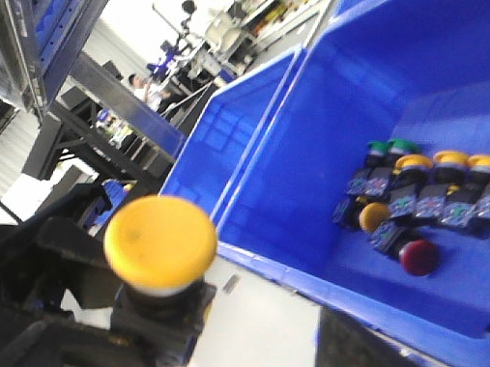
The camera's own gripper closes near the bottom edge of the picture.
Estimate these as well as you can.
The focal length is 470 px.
### how much do we translate the arm in the plane perpendicular to the gripper's axis to target the yellow button at pixel (x=160, y=240)
Give it in inches. Just the number. Positive means left and up.
0.4, 0.4

### Depth to the yellow button at pixel (x=160, y=240), please. Give it in inches. Just the number.
6.2

